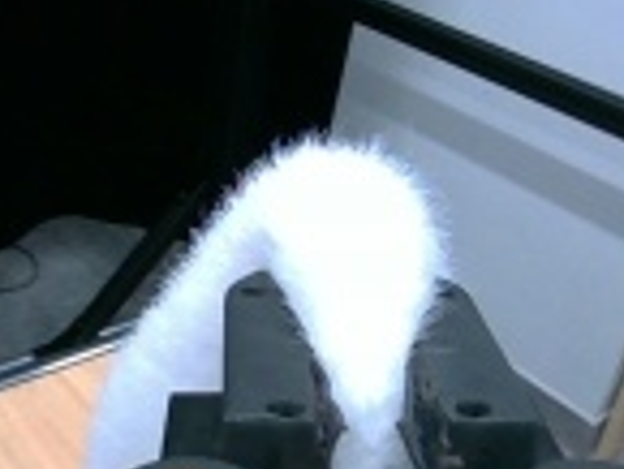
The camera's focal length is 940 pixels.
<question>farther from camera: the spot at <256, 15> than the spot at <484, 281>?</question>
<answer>no</answer>
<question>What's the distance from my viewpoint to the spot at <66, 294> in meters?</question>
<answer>1.85</answer>
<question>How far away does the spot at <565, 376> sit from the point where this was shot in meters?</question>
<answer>1.65</answer>
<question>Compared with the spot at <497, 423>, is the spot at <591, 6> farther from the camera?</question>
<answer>yes</answer>
